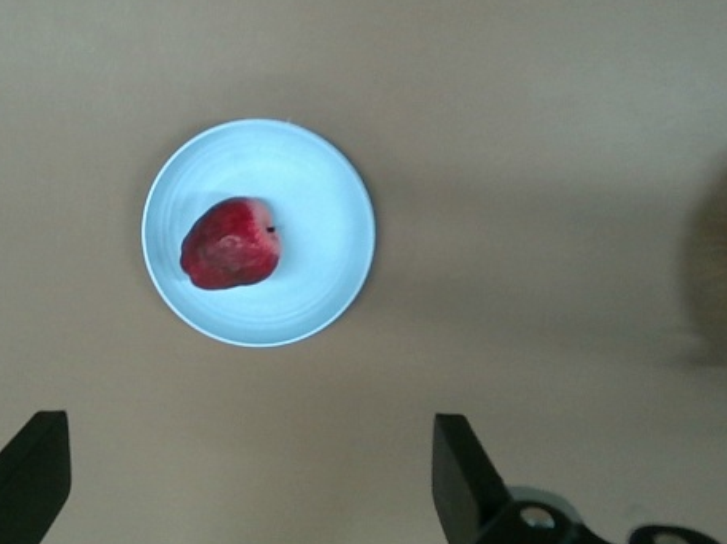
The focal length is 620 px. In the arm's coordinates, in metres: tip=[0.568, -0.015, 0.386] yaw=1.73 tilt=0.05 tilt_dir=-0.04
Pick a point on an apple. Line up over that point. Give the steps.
Apple: at (233, 245)
Going straight down, the gripper lands at: (282, 227)
Error right in the picture ≈ -0.038 m
Error up in the picture ≈ -0.005 m
Picture right, in the arm's axes = (cos(yaw), sin(yaw)) = (cos(1.73), sin(1.73)) = (-0.159, 0.987)
Picture up, in the arm's axes = (-sin(yaw), cos(yaw)) = (-0.987, -0.159)
Move = error right · picture right + error up · picture up = -0.038 · (-0.159, 0.987) + (-0.005) · (-0.987, -0.159) = (0.011, -0.037) m
New position = tip + move = (0.568, -0.015) + (0.011, -0.037) = (0.579, -0.052) m
Distance to move = √(0.011² + (-0.037)²) = 0.039 m
Lined up before the move (within 0.02 m)? 0.039 ≥ 0.02, so no
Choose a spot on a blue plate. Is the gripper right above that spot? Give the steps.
Blue plate: at (272, 161)
Going straight down, the gripper lands at: (282, 227)
Error right in the picture ≈ -0.008 m
Error up in the picture ≈ 0.058 m
Picture right, in the arm's axes = (cos(yaw), sin(yaw)) = (cos(1.73), sin(1.73)) = (-0.159, 0.987)
Picture up, in the arm's axes = (-sin(yaw), cos(yaw)) = (-0.987, -0.159)
Move = error right · picture right + error up · picture up = -0.008 · (-0.159, 0.987) + 0.058 · (-0.987, -0.159) = (-0.056, -0.017) m
New position = tip + move = (0.568, -0.015) + (-0.056, -0.017) = (0.512, -0.032) m
Distance to move = √((-0.056)² + (-0.017)²) = 0.059 m
Lined up (within 0.02 m)? 0.059 ≥ 0.02, so no
